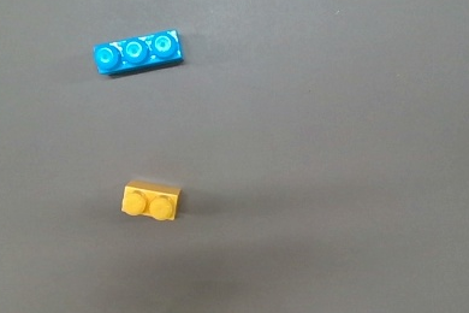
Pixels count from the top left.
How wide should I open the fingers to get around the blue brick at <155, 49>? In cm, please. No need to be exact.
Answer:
3 cm.
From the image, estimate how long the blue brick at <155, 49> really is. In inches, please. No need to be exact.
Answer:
4 in.
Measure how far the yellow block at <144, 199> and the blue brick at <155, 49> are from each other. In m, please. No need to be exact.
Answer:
0.17 m.
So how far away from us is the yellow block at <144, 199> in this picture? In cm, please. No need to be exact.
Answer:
54 cm.
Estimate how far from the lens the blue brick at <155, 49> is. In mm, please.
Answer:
506 mm.
